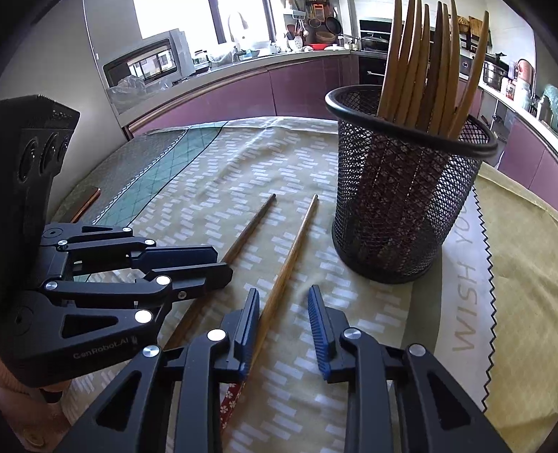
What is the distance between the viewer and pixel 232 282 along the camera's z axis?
13.9cm

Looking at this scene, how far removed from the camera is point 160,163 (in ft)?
0.963

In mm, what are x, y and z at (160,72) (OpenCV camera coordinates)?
(-450, -601, 589)

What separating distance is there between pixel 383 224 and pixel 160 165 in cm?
31.1

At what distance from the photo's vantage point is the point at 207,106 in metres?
0.685

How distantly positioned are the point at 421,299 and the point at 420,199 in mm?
72

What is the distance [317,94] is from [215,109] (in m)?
0.964

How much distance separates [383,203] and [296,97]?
131.0 cm

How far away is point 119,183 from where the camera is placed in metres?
0.284

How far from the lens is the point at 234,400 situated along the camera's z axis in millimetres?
83

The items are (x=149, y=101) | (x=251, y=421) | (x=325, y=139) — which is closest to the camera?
(x=251, y=421)

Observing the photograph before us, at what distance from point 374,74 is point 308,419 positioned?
2.331 m

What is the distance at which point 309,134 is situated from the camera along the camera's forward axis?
0.825ft

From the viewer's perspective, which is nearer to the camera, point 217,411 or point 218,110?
point 217,411

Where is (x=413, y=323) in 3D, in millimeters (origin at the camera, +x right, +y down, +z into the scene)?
(78, 55, 100)

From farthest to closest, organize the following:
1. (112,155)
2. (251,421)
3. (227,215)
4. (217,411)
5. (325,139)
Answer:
(112,155)
(325,139)
(227,215)
(251,421)
(217,411)

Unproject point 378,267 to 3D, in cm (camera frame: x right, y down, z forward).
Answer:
(5.9, 2.3, 11.8)

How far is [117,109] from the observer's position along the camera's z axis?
0.423 metres

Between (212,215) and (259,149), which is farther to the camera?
(259,149)

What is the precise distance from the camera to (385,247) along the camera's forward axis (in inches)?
4.16

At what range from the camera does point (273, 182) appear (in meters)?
0.206

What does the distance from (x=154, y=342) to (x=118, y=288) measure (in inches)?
1.18

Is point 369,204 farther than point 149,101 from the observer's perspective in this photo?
No
